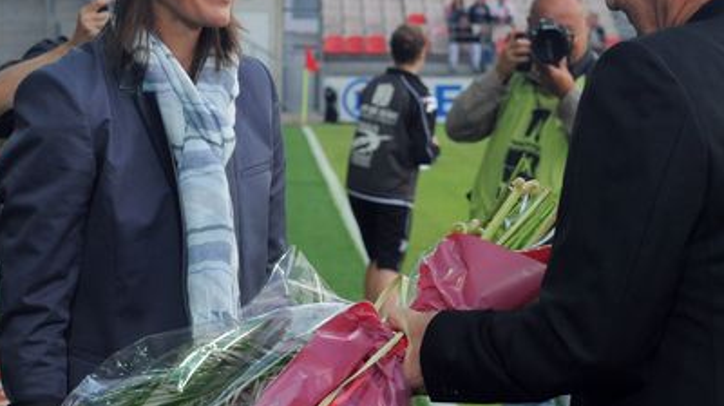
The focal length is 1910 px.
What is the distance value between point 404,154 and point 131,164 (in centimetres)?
766

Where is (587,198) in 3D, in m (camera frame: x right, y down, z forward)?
(0.31, -0.01, 2.59)

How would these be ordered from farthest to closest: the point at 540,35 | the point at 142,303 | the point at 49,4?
the point at 49,4 > the point at 540,35 > the point at 142,303

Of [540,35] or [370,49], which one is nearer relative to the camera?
[540,35]

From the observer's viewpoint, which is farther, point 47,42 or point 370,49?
point 370,49

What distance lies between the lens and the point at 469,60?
44.6 m

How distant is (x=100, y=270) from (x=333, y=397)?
0.99 meters

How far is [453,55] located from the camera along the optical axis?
146 ft

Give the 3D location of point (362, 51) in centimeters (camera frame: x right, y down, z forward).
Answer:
(2, -367, 4628)

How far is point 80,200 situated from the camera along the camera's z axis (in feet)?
12.0

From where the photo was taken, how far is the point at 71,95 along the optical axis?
3651mm

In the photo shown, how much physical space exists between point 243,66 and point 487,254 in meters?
1.29

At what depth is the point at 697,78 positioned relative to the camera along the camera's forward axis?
257 centimetres

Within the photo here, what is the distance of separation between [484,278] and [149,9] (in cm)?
123

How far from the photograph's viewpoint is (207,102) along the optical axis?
3.81 meters

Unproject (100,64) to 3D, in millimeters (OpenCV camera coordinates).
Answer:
(-517, -274, 3776)

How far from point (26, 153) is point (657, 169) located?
1534mm

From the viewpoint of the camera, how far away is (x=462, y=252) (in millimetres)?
2991

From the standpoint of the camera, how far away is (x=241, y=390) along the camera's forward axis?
2.93 m

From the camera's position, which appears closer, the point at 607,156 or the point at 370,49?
the point at 607,156

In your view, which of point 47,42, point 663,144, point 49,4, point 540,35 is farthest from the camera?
point 49,4

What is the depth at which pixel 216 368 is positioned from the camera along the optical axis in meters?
3.03

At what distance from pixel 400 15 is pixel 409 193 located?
130 ft
